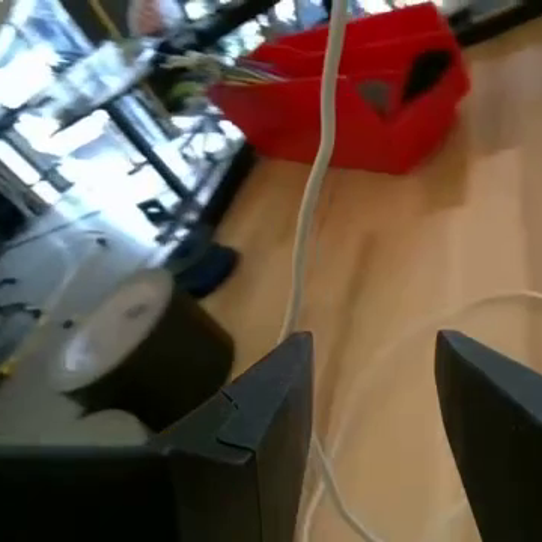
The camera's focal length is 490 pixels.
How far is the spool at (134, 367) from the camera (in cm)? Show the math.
Physical size: about 9.9 cm
Opposite edges: (87, 413), (200, 306)
Size in the image = sqrt((200 - 87)^2 + (413 - 306)^2) = 156 px
Depth = focal length * physical size / size in the image = 490 * 9.9 / 156 = 31.1 cm
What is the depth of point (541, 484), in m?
0.061
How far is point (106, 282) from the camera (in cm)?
293.4
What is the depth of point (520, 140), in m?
0.375
